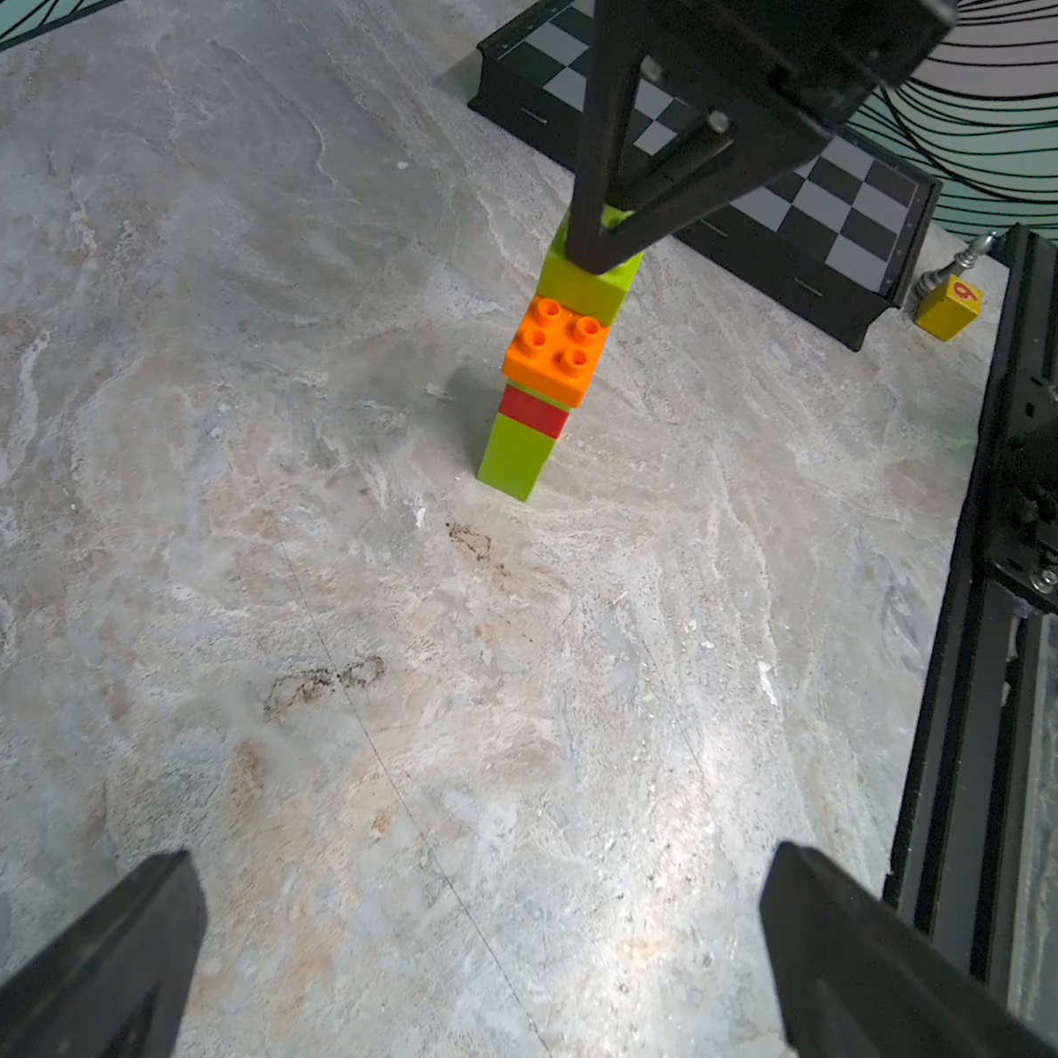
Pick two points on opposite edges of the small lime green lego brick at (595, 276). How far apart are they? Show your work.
Real span ≈ 3.4 cm
Edge pixels: (546, 253), (628, 291)
Span in the image = sqrt((628 - 546)^2 + (291 - 253)^2) = 90 px
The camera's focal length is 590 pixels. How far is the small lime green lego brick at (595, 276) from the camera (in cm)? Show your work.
Distance = focal length * real span / span in the image = 590 * 3.4 / 90 = 22.3 cm
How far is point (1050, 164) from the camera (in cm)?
53.2
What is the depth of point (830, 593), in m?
0.348
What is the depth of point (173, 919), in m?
0.086
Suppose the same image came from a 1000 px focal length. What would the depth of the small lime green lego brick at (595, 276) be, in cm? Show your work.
Distance = focal length * real span / span in the image = 1000 * 3.4 / 90 = 37.8 cm
